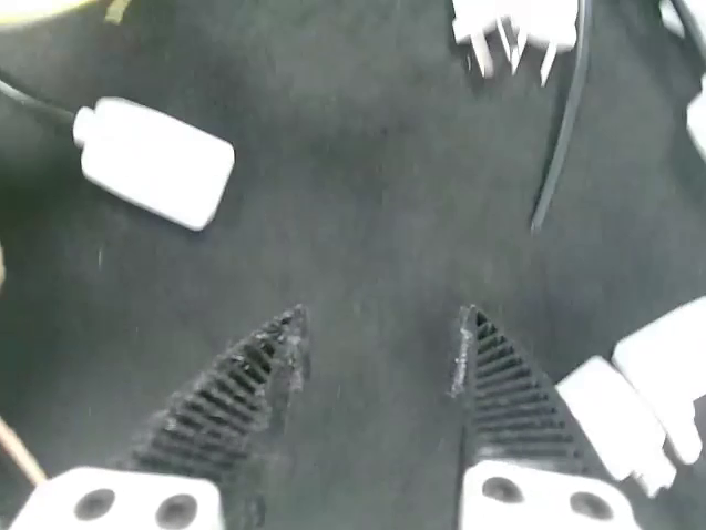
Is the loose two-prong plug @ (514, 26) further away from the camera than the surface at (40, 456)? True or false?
False

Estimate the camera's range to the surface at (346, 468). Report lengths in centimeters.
Depth: 25.4 cm.

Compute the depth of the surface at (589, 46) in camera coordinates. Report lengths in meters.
About 0.206 m.

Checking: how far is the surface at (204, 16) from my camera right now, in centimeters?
Somewhere near 19.2 cm.

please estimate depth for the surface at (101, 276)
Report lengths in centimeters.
The surface at (101, 276) sits about 21.8 cm away.

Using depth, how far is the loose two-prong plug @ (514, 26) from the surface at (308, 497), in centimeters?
23.7 cm or so.

